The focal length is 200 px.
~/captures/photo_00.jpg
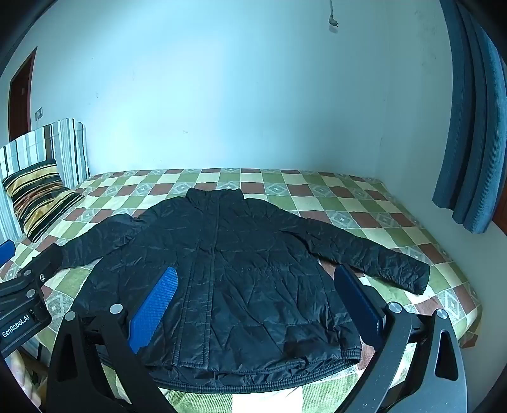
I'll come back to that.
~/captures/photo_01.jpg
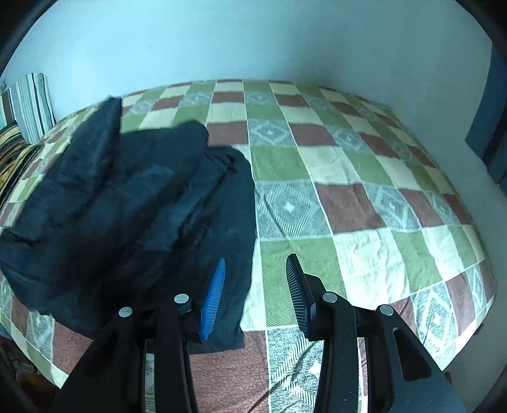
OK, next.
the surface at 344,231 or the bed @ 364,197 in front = surface at 344,231
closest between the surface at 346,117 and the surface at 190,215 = surface at 190,215
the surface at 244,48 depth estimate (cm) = 56
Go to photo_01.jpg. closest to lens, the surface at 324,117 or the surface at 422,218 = surface at 422,218
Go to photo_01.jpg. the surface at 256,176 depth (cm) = 30
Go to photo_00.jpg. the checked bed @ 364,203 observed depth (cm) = 71
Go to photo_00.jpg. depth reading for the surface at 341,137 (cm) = 89
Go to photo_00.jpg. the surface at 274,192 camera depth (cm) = 75
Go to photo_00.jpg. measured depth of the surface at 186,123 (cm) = 85
